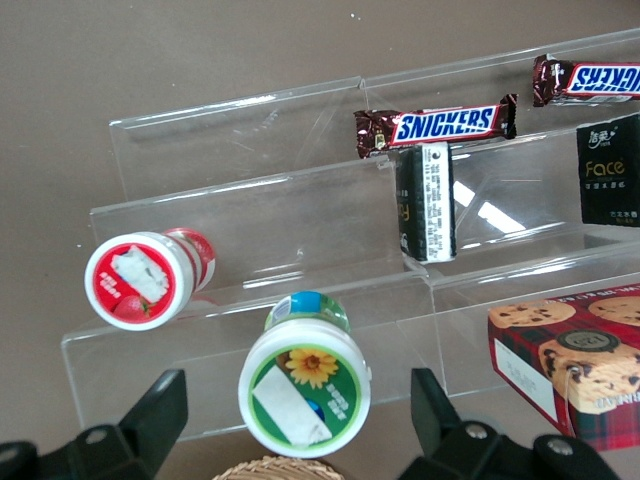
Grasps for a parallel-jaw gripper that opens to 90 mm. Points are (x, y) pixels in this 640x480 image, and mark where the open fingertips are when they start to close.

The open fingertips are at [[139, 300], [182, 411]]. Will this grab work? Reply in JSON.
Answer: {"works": false, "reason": "finger_hits_object"}

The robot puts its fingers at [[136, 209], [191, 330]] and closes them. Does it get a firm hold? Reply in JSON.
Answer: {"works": true}

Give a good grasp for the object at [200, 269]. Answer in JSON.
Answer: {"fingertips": [[130, 217], [182, 329]]}

